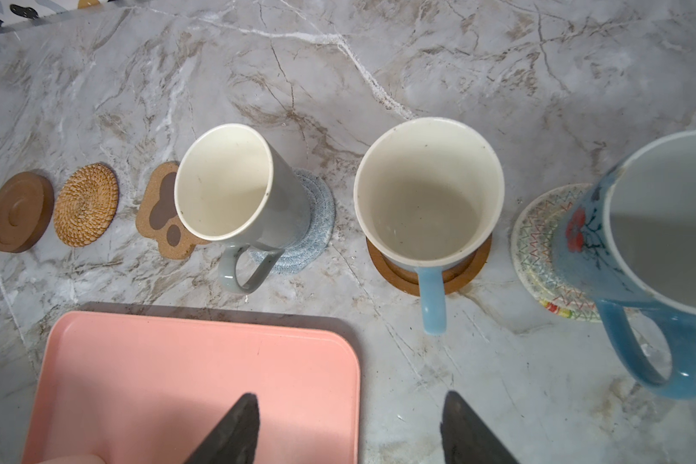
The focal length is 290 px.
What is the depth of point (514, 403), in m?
0.226
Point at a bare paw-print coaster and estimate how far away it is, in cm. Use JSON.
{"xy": [158, 224], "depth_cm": 34.0}
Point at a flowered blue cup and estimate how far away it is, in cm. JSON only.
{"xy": [658, 242], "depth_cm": 19.1}
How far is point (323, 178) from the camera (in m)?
0.305
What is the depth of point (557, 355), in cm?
22.5
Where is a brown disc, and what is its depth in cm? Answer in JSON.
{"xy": [88, 196], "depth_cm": 38.2}
